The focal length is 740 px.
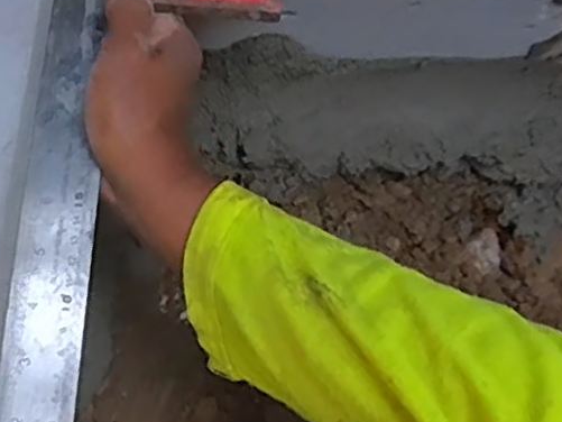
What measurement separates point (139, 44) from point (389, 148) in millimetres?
267

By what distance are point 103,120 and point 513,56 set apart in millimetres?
329

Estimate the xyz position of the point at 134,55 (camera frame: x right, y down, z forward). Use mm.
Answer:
(-72, -76, 347)

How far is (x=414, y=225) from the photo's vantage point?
1.915 feet

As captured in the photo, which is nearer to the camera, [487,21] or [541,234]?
[487,21]

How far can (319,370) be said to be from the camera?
328 mm

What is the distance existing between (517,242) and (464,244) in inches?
1.51

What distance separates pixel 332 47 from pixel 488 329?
0.269 metres

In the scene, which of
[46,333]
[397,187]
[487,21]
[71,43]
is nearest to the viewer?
[46,333]

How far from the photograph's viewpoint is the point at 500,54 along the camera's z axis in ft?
1.790

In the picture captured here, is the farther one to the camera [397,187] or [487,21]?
[397,187]

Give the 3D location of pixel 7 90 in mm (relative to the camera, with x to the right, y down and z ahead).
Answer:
(-123, -54, 314)

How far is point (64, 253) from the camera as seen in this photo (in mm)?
346

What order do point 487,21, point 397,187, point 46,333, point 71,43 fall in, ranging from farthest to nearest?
point 397,187, point 487,21, point 71,43, point 46,333

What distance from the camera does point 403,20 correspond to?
1.638 ft

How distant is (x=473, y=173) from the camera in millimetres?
596

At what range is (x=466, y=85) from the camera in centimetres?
56.4

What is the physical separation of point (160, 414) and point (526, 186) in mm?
320

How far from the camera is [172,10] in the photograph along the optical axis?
0.391m

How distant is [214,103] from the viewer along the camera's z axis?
536mm

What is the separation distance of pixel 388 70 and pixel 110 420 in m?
0.314

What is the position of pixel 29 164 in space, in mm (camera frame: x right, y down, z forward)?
(-125, -23, 353)
